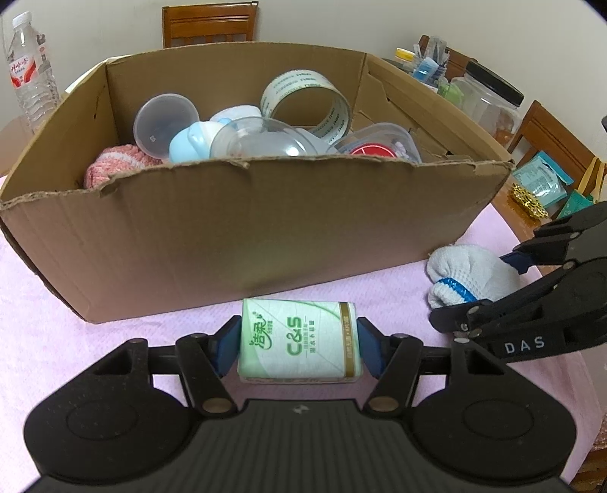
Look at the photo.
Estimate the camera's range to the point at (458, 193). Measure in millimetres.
136 mm

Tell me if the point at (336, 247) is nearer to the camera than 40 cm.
yes

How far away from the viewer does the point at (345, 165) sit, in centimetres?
9.8 cm

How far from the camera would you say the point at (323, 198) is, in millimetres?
111 mm

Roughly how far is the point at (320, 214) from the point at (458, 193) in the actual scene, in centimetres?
8.3 cm

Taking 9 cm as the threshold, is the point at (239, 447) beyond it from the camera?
no

